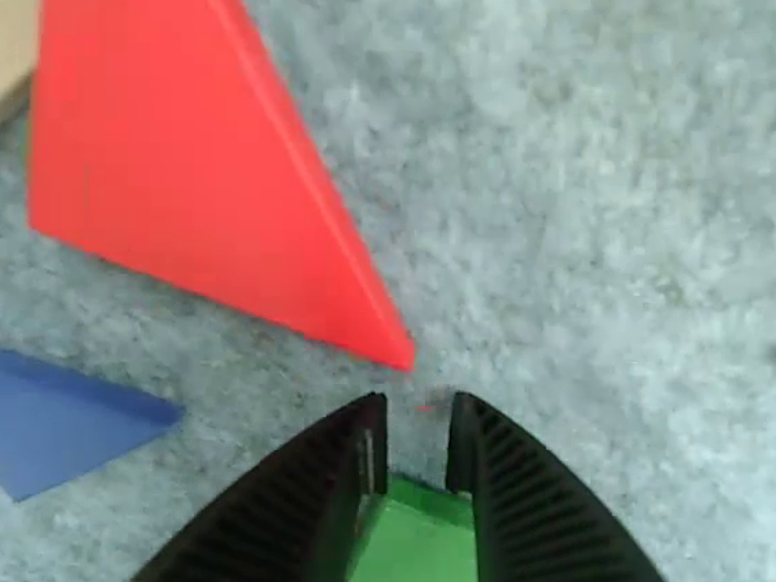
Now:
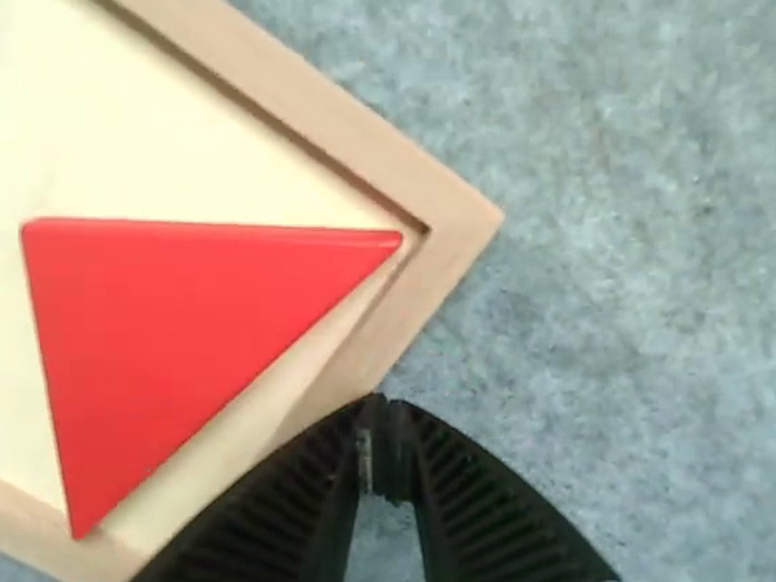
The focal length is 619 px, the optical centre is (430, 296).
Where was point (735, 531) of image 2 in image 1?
[514, 396]
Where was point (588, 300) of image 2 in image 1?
[438, 11]
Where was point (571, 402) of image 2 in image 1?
[376, 152]
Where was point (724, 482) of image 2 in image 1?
[522, 331]
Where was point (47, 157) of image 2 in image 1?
out of view
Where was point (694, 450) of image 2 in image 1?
[501, 277]
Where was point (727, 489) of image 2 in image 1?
[522, 341]
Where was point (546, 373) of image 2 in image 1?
[357, 97]
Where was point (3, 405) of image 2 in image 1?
out of view
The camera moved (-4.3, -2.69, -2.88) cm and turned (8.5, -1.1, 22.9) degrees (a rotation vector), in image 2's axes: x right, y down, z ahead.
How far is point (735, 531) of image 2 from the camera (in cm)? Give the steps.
In image 1: (514, 396)
Lens distortion: small
Without the rotation = (514, 396) rotated by (-8.5, 1.1, -22.9) degrees = (581, 446)
Shift in x = 581 - 735 = -154 px
Pixels from centre = 581 - 430 = 151 px
Depth = (focal length · move right - pixels from centre · move ahead) / shift = (619 · (-4.3) - 151 · (-2.88)) / (-154) = (-2661.7 - (-434.88)) / (-154) = -2226.82 / (-154) = 14.5 cm
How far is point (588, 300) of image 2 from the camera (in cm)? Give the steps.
In image 1: (438, 11)
Lens distortion: small
Without the rotation = (438, 11) rotated by (-8.5, 1.1, -22.9) degrees = (361, 130)
Shift in x = 361 - 588 = -227 px
Pixels from centre = 361 - 430 = -69 px
Depth = (focal length · move right - pixels from centre · move ahead) / shift = (619 · (-4.3) - (-69) · (-2.88)) / (-227) = (-2661.7 - 198.72) / (-227) = -2860.42 / (-227) = 12.6 cm
